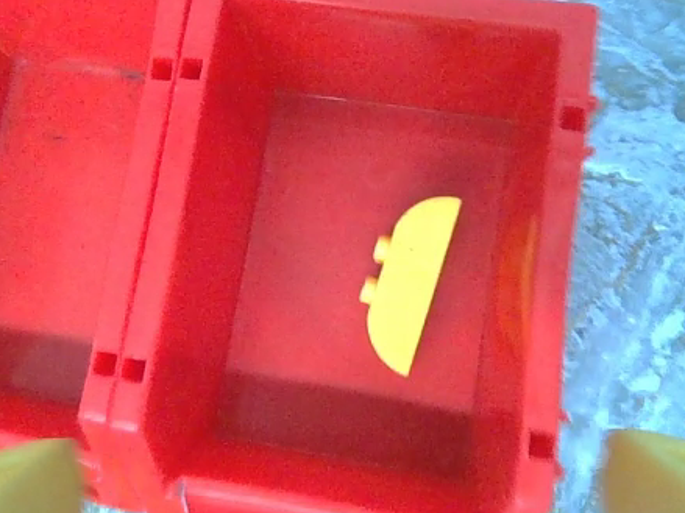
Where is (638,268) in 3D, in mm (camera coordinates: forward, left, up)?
(238, -115, -5)

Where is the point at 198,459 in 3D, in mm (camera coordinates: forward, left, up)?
(214, 50, -71)

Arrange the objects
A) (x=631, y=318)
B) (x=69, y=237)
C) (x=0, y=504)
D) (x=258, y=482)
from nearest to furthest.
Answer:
(x=0, y=504) → (x=258, y=482) → (x=631, y=318) → (x=69, y=237)

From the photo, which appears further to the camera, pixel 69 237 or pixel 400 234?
pixel 69 237

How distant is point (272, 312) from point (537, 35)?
140mm

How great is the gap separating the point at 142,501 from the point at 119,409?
0.168 feet

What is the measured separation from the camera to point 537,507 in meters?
0.161

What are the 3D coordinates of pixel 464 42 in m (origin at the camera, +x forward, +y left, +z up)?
(0.189, -0.038, 0.067)

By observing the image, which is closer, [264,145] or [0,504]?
[0,504]

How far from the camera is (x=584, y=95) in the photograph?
0.170 m

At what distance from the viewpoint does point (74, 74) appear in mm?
263

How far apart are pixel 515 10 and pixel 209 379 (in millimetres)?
162

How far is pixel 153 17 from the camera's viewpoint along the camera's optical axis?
0.205 meters

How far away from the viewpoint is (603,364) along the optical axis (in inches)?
9.28

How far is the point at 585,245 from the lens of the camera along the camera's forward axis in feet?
0.789

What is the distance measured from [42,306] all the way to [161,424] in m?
0.106

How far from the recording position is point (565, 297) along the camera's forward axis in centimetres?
16.7

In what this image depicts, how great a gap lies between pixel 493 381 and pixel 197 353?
10.0 centimetres

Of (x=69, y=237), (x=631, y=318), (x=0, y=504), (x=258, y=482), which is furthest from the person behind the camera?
(x=69, y=237)

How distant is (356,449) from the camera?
9.33 inches

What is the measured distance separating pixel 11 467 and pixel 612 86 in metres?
0.245

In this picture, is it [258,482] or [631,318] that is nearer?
[258,482]

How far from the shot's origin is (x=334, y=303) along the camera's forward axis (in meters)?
0.244
